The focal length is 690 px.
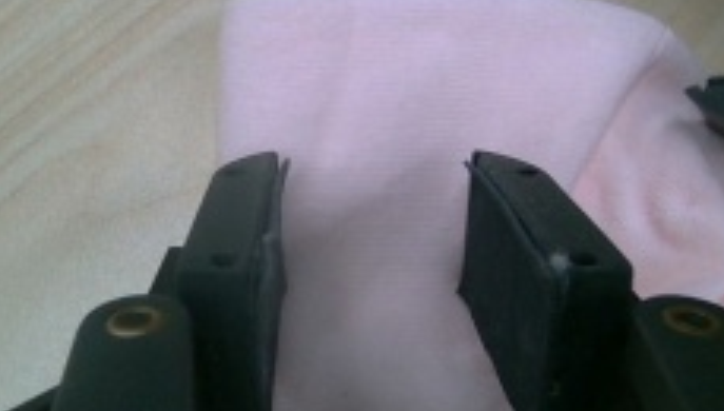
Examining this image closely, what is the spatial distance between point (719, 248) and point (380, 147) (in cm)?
5.3

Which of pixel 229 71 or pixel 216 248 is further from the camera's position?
pixel 229 71

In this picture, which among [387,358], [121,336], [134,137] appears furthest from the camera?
[134,137]

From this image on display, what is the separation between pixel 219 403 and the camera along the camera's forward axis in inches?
2.74

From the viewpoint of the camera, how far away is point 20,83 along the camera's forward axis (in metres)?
0.122

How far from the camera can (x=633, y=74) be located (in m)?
0.104

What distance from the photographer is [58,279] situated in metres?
0.115

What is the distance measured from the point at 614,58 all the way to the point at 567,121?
1.2 cm

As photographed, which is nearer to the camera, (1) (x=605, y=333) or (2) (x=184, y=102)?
(1) (x=605, y=333)

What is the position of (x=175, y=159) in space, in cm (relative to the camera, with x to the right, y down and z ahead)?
(-3.4, -0.8, 12.3)

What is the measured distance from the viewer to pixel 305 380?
0.315 feet

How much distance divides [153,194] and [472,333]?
6.1cm

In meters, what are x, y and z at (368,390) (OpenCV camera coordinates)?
(0.001, 0.025, 0.096)

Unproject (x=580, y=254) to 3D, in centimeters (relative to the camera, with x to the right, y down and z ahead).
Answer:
(2.1, 0.5, 7.0)

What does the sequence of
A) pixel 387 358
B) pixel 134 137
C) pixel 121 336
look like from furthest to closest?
pixel 134 137, pixel 387 358, pixel 121 336

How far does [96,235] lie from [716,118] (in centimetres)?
10.2

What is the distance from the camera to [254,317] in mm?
69

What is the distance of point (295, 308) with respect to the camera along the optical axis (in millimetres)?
97

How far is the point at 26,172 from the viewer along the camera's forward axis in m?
0.119

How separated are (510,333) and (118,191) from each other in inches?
2.95

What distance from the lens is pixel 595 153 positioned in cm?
10.5

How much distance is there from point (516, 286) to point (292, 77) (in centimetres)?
4.4

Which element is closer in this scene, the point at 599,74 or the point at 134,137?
the point at 599,74
